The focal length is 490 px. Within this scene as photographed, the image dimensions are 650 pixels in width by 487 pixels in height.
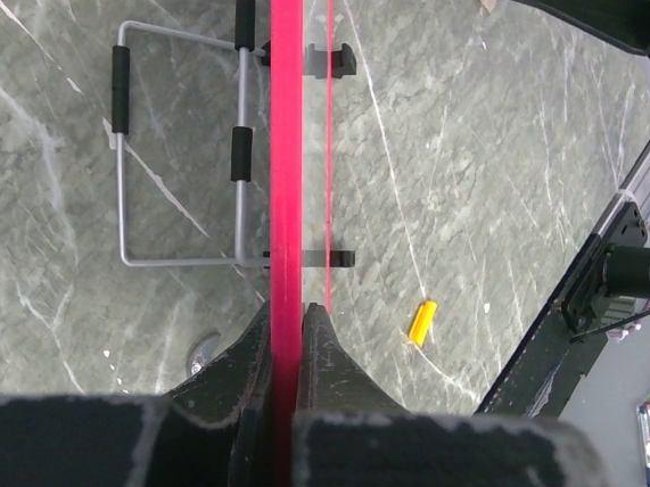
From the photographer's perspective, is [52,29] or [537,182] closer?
[52,29]

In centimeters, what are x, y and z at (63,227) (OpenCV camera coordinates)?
(-15.9, -1.0, 29.5)

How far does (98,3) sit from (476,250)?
38.5 centimetres

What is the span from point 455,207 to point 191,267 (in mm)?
266

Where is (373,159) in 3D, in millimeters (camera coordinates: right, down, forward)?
(42, -71, 422)

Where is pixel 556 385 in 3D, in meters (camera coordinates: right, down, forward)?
(0.275, 0.169, 0.581)

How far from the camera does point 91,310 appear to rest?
305 mm

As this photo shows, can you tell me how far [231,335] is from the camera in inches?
14.04

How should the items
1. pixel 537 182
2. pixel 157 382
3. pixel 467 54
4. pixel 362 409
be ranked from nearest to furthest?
pixel 362 409, pixel 157 382, pixel 467 54, pixel 537 182

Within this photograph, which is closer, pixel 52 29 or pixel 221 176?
pixel 52 29

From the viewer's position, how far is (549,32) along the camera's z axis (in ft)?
1.802

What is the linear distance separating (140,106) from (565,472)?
0.333m

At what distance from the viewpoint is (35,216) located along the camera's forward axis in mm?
286

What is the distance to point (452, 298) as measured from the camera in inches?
19.04

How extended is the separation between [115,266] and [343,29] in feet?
0.837

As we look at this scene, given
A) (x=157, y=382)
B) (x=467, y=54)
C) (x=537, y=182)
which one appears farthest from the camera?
(x=537, y=182)

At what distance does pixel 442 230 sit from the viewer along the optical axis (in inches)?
18.55

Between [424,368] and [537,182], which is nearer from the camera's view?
[424,368]

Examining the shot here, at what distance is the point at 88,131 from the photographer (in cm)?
30.0

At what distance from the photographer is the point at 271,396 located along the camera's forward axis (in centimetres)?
8.7

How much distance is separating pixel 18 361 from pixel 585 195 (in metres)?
0.608

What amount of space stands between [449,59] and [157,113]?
0.282 m

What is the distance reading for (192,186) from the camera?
1.107 feet
